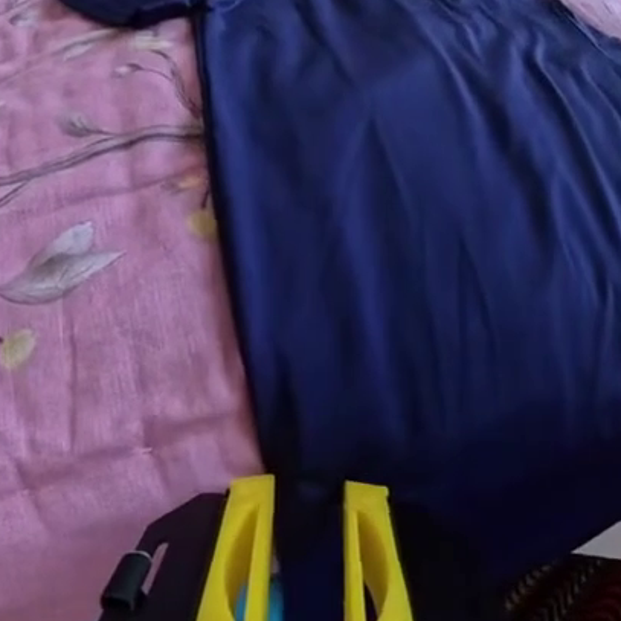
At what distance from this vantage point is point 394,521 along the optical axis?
92 mm

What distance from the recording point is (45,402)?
15.3 cm

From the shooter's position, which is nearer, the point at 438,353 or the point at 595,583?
the point at 438,353

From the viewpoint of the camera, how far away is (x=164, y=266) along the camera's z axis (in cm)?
18.8

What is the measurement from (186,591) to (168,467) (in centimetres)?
8.8

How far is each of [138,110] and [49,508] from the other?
0.682 feet

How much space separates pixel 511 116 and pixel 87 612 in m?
0.383

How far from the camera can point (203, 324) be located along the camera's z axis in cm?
17.8

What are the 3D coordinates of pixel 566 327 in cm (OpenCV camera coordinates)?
(13.9, 0.0, 21.5)

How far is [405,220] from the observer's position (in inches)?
8.66

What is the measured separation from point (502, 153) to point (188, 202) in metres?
0.191

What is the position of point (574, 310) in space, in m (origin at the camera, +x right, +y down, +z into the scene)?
(0.146, -0.010, 0.220)

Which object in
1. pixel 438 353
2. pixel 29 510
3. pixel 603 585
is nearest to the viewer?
pixel 29 510

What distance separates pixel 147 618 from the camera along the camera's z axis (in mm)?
62

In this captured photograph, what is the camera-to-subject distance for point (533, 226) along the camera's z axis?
0.238 meters

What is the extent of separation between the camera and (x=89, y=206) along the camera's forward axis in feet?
0.647

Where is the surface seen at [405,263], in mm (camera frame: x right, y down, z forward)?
(45, -24, 209)

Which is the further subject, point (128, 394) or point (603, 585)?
point (603, 585)

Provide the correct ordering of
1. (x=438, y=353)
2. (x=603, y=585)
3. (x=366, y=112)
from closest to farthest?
(x=438, y=353) → (x=366, y=112) → (x=603, y=585)

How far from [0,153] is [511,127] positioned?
1.013 feet

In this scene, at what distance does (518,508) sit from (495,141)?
226mm

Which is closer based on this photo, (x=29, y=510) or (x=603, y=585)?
(x=29, y=510)

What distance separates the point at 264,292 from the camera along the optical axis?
187 mm
